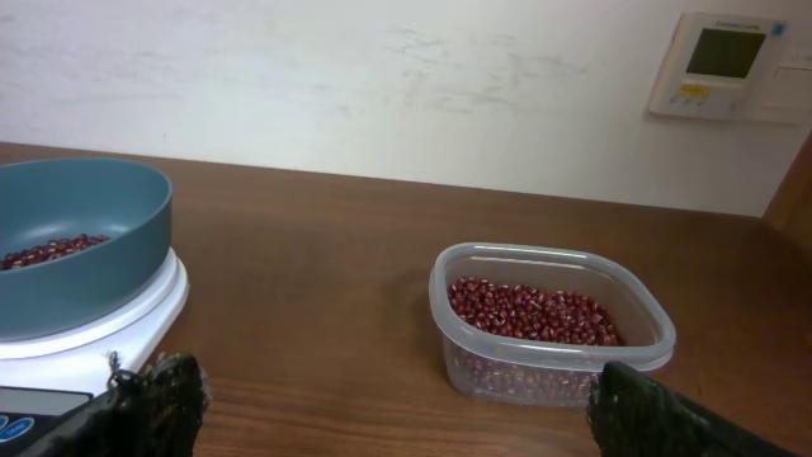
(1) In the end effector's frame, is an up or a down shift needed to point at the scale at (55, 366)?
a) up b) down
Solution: b
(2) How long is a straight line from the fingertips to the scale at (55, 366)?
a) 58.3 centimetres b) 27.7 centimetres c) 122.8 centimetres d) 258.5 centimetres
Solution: b
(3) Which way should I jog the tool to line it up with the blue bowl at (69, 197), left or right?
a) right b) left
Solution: b
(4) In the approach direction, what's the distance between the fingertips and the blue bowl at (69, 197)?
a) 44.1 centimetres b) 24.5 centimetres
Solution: b
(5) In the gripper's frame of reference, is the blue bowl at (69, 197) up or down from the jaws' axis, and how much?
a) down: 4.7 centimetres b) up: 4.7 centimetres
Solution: a
